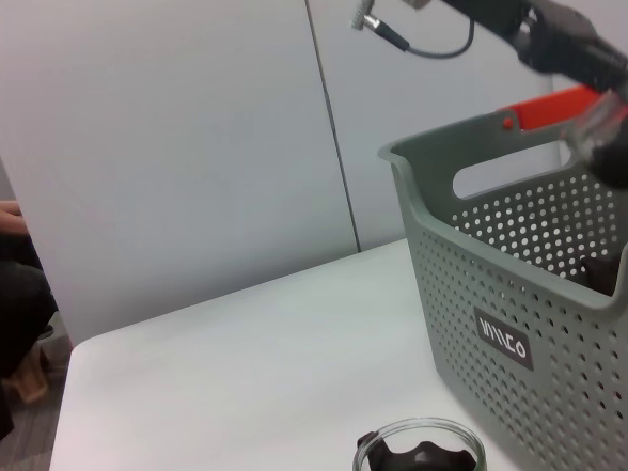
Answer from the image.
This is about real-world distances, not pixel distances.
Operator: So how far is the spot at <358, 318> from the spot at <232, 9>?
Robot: around 15.6 inches
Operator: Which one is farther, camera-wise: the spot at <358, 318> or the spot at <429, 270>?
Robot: the spot at <358, 318>
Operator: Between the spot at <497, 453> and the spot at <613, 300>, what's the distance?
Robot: around 8.5 inches
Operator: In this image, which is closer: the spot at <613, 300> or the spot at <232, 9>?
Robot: the spot at <613, 300>
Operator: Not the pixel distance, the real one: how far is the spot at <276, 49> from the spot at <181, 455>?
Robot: around 19.3 inches
